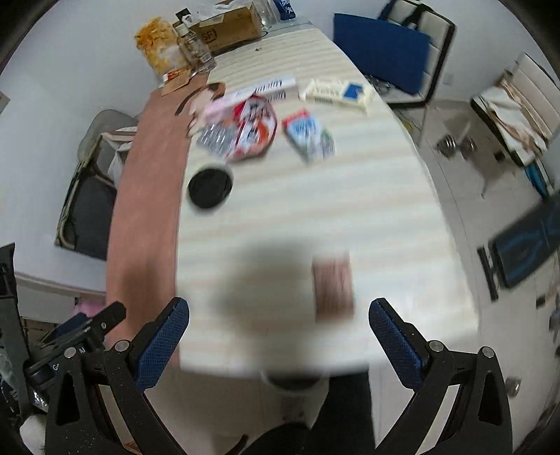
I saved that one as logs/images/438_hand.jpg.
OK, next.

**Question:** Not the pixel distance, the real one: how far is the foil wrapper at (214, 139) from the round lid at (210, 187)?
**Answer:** Approximately 12.3 centimeters.

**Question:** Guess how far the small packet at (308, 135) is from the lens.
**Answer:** 31.2 centimeters, roughly.

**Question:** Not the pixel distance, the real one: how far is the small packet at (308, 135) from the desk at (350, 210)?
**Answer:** Best guess: 13.7 centimeters.

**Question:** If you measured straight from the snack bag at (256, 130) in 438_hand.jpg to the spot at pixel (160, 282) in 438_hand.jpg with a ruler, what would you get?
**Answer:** roughly 33.4 centimeters

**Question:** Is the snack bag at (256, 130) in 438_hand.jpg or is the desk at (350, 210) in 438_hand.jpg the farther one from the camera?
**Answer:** I think the snack bag.

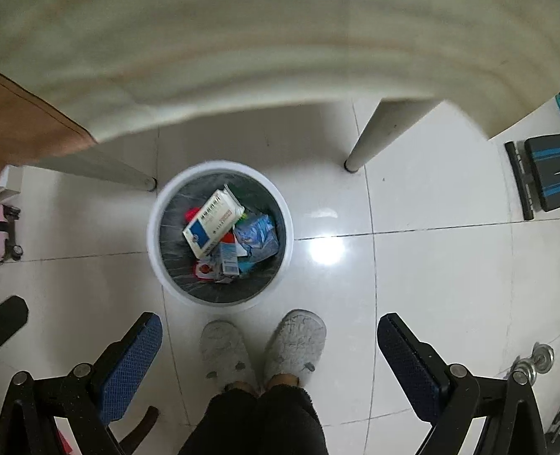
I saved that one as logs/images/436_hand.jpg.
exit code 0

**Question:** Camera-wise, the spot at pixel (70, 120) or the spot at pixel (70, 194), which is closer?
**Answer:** The spot at pixel (70, 120) is closest.

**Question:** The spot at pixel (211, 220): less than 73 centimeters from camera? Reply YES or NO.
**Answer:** YES

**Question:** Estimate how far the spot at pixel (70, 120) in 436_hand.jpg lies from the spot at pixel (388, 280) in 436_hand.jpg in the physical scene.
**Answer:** approx 72.5 centimeters

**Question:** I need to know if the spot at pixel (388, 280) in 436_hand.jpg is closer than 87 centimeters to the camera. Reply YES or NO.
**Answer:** YES

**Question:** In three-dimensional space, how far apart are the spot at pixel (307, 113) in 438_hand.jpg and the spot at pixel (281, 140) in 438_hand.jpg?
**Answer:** The distance is about 6.7 centimeters.

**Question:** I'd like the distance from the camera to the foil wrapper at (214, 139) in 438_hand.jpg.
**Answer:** 40.5 centimeters.

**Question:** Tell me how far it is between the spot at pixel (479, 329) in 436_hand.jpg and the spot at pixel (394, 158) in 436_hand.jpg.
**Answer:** I get 64.2 centimeters.

